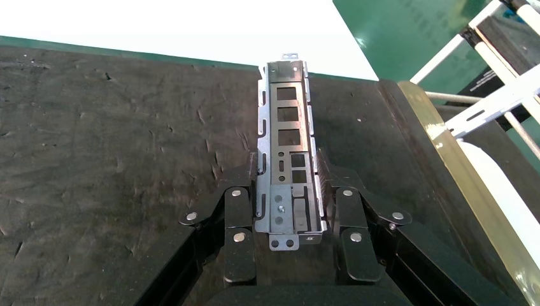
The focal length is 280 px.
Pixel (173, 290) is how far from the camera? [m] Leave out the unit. 0.088
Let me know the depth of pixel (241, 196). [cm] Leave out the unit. 11.6
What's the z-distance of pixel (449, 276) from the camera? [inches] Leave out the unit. 3.1
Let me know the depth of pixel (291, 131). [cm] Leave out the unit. 16.5
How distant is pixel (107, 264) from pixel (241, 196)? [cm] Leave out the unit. 8.0
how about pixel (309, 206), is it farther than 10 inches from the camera no
